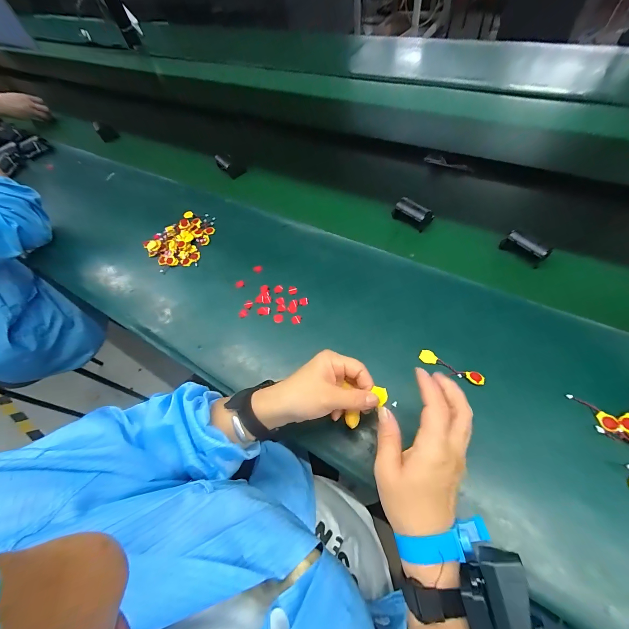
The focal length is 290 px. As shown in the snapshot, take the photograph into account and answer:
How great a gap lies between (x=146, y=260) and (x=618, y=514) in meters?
0.860

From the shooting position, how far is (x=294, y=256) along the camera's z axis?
555 millimetres

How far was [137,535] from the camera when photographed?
0.684 feet

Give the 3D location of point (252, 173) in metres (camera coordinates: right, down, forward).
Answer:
(-0.159, -0.364, 0.738)

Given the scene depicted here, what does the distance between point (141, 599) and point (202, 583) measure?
3.6 centimetres

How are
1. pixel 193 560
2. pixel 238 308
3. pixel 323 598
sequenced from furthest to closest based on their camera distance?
1. pixel 238 308
2. pixel 323 598
3. pixel 193 560

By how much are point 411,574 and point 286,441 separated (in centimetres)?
31.8

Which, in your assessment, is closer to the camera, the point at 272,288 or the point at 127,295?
the point at 272,288

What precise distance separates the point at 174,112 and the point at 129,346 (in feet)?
2.951

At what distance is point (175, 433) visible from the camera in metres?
0.307

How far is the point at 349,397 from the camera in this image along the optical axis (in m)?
0.310

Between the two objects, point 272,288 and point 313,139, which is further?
point 313,139

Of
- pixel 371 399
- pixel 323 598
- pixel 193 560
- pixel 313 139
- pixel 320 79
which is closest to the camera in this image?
pixel 193 560

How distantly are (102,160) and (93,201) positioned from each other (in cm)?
17.9

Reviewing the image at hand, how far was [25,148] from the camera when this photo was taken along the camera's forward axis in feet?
3.190

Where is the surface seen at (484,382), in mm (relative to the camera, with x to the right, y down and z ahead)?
(234, 94, 394)

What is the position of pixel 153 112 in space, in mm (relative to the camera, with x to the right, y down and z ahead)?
(-630, -791, 1122)

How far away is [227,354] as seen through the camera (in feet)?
1.629

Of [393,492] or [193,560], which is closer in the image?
[193,560]

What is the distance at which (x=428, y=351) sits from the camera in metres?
0.427

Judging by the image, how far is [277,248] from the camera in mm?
575

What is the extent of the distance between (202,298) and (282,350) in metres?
0.198

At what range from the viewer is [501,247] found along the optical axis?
1.688 ft
